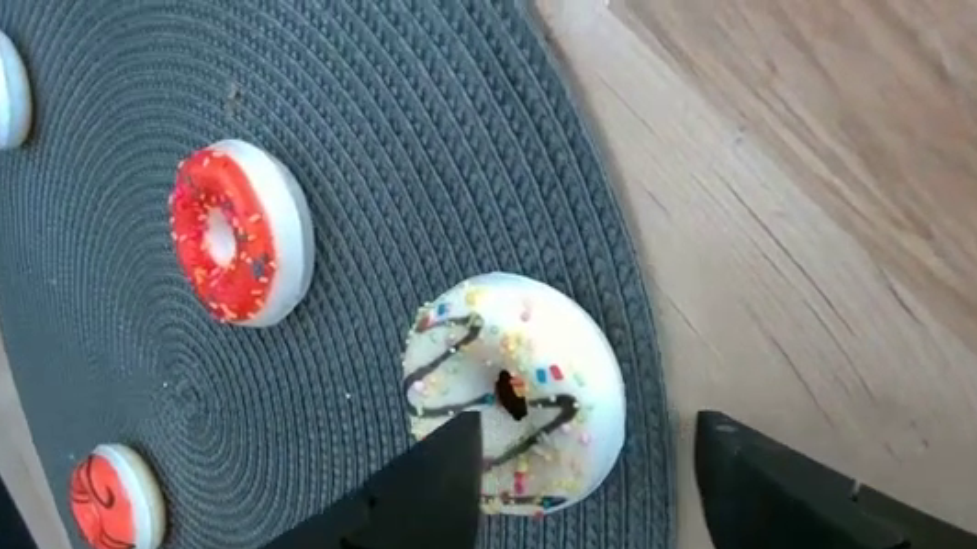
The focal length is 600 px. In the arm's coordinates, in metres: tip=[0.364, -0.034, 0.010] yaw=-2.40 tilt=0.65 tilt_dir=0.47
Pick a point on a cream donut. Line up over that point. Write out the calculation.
Cream donut: at (515, 390)
Where the gripper would land: (600, 436)
Gap right in the picture ≈ -0.012 m
Gap up in the picture ≈ 0.009 m
Picture right, in the arm's axes = (cos(yaw), sin(yaw)) = (cos(-2.40), sin(-2.40)) = (-0.737, -0.675)
Picture up, in the arm's axes = (-sin(yaw), cos(yaw)) = (0.675, -0.737)
Move = gap right * picture right + gap up * picture up = -0.012 * (-0.737, -0.675) + 0.009 * (0.675, -0.737) = (0.015, 0.001) m
New position = tip + move = (0.364, -0.034) + (0.015, 0.001) = (0.379, -0.033) m
Distance to move = sqrt(0.015^2 + 0.001^2) = 0.015 m
Lined up before the move (within 0.02 m)? 0.015 < 0.02, so yes
